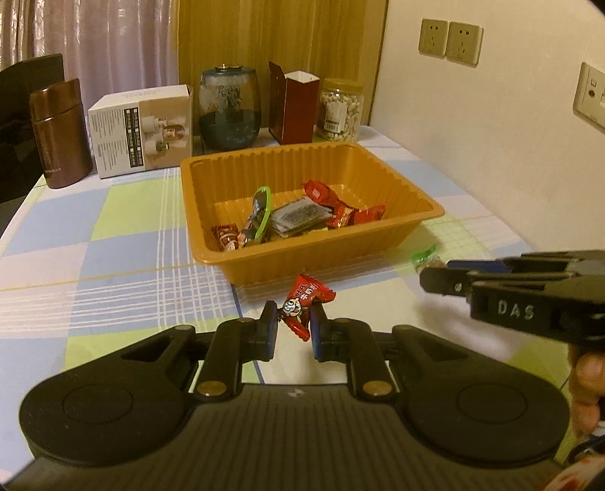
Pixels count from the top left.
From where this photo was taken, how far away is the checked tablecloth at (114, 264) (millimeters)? 274
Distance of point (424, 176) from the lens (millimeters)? 516
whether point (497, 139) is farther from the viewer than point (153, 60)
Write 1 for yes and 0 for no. 0
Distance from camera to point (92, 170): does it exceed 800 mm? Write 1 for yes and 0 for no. 0
